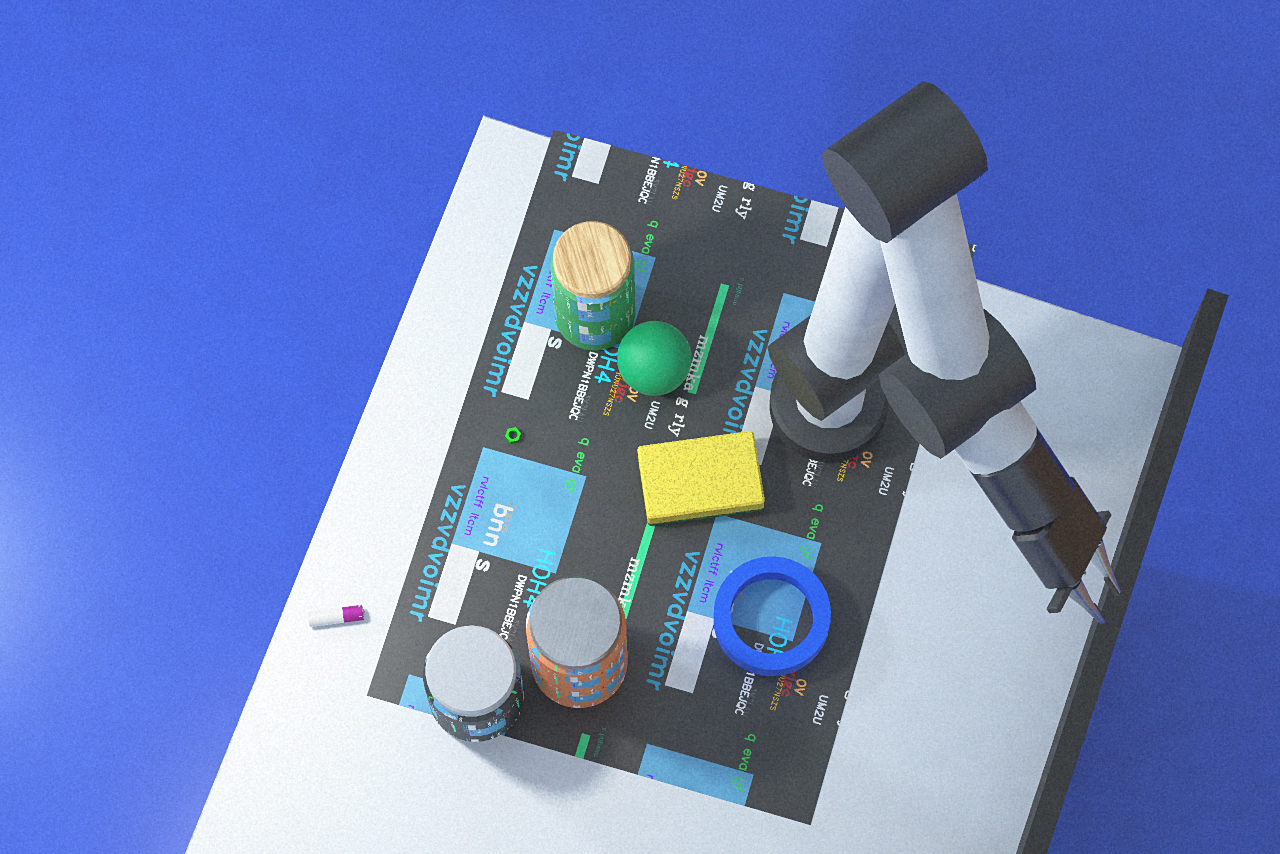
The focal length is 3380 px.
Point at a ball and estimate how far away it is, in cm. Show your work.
Location: (654, 358)
Edge pixels: (628, 331), (680, 384)
Apparent span = √((680 − 628)² + (384 − 331)²) = 74 px
Real span ≈ 6.8 cm
Depth = focal length × real span / apparent span = 3380 × 6.8 / 74 = 310.6 cm
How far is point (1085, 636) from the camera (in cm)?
307.3
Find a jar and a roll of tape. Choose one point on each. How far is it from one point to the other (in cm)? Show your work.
Jar: at (473, 683), depth ≈ 295.4 cm
Roll of tape: at (790, 576), depth ≈ 306.6 cm
Difference across the image ≈ 29.5 cm
Depth difference = 306.6 − 295.4 = 11.2 cm
Total distance = √(difference across the image² + depth difference²) = √(29.5² + 11.2²) = 31.6 cm
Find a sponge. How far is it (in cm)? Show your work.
Location: (701, 478)
Edge pixels: (642, 486), (759, 470)
Apparent span = √((759 − 642)² + (486 − 470)²) = 118 px
Real span ≈ 10.8 cm
Depth = focal length × real span / apparent span = 3380 × 10.8 / 118 = 309.4 cm
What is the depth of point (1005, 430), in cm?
261.9
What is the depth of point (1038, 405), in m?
3.141
